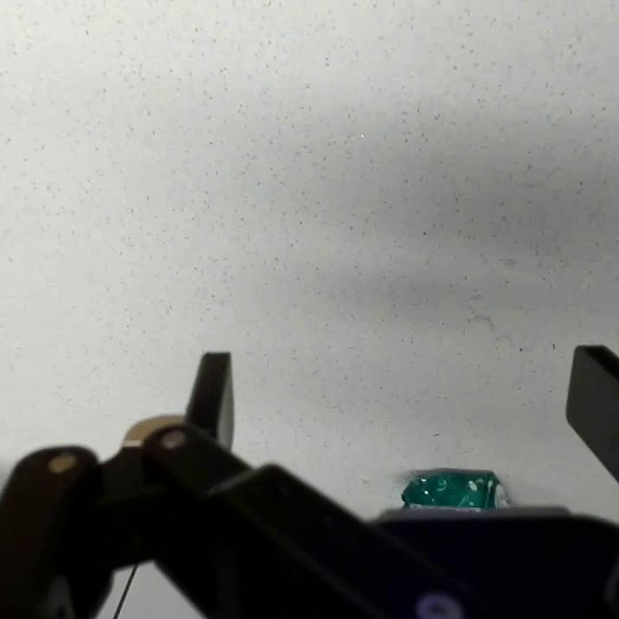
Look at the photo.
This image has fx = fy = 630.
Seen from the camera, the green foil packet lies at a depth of 65.8 cm.
